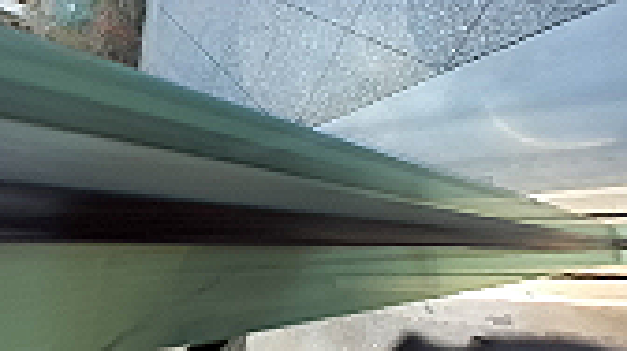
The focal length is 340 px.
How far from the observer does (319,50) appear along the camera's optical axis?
50.24 inches

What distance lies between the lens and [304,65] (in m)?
1.333

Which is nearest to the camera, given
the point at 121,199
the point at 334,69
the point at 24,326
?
the point at 24,326

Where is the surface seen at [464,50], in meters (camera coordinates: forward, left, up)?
(0.945, -0.429, 0.353)

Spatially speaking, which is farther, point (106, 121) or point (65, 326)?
point (106, 121)

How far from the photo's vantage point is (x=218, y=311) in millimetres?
137

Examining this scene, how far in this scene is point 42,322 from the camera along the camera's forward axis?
99 millimetres

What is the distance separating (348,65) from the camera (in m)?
1.188

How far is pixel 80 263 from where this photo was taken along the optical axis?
0.106m

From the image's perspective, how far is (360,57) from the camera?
1.156 meters

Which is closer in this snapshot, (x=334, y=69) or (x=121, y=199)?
(x=121, y=199)

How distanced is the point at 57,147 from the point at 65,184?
0.049ft

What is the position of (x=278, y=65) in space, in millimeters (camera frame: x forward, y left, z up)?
(1422, 143, 466)

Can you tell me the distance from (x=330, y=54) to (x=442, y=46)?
0.415 m

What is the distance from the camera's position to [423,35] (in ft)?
3.304

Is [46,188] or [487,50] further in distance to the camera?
[487,50]

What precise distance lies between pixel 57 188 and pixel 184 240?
0.044 meters

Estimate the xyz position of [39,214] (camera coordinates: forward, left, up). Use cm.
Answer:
(10.2, 8.3, -1.2)

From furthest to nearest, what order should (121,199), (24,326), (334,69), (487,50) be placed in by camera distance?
(334,69) > (487,50) > (121,199) > (24,326)

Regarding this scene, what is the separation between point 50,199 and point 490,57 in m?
1.025

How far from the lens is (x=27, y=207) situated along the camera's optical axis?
0.332ft

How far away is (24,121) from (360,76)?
1.130 m

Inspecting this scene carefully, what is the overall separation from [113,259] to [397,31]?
111.5 centimetres
